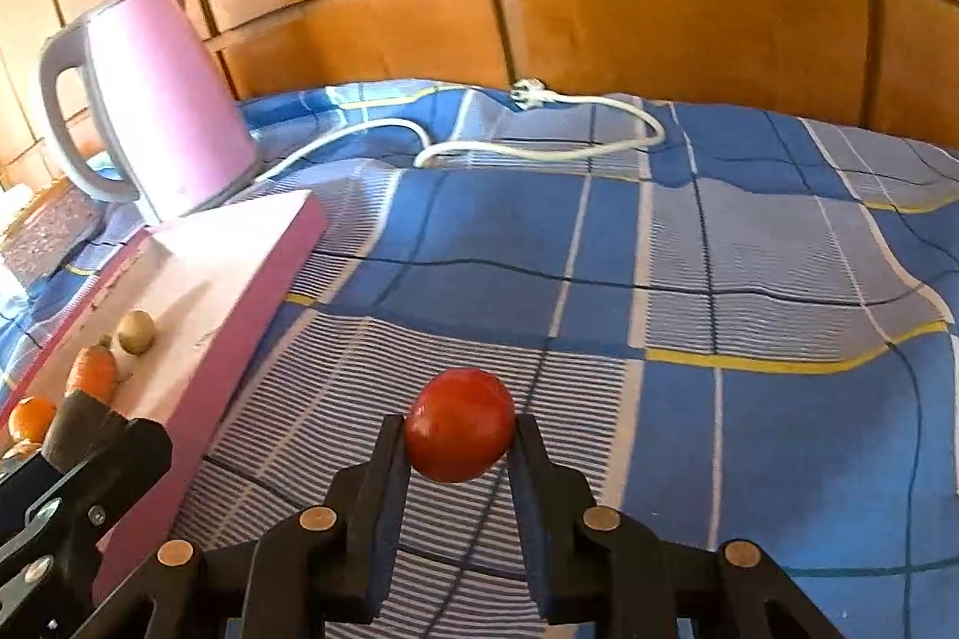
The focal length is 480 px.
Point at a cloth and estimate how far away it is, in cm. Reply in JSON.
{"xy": [804, 339], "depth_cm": 18.2}
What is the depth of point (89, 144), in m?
0.713
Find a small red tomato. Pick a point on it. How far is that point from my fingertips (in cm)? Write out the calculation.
Where the fingertips would meet: pixel (461, 430), depth ~ 12.9 cm
Small red tomato: pixel (461, 422), depth ~ 10.5 cm
Ahead = object depth - fingertip depth = 10.5 - 12.9 = -2.4 cm
Right of the fingertips ~ 0.0 cm
Down from the fingertips ~ -0.9 cm
Straight-line distance = sqrt(ahead**2 + right**2 + down**2) = sqrt((-2.4)**2 + 0.0**2 + (-0.9)**2) = 2.6 cm
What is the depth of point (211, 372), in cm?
20.0
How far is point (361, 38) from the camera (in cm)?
46.6
